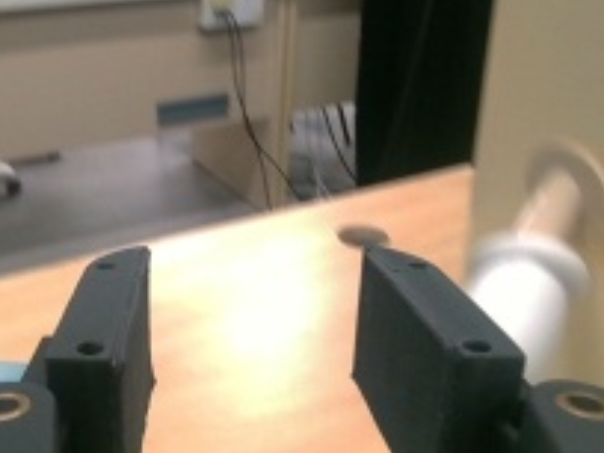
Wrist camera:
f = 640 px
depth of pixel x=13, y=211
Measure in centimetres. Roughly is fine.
190 centimetres or so.
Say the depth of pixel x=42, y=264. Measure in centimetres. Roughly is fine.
Close to 164 centimetres.
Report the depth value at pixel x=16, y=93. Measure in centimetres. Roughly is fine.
About 141 centimetres.
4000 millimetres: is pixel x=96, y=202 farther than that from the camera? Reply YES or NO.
NO
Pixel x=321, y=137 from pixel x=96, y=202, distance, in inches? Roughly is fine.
It's about 35 inches.
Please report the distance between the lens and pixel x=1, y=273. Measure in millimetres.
Maybe 1581 millimetres.
